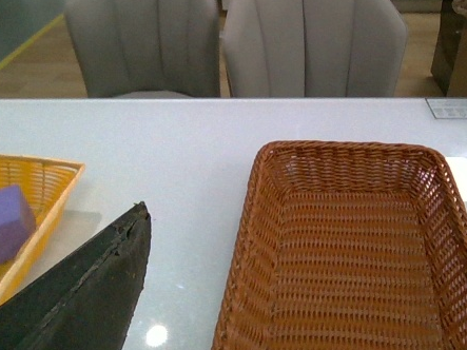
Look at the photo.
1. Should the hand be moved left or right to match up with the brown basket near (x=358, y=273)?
right
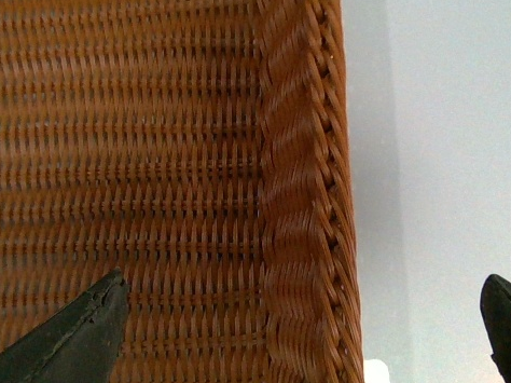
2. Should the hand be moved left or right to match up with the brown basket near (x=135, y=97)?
left
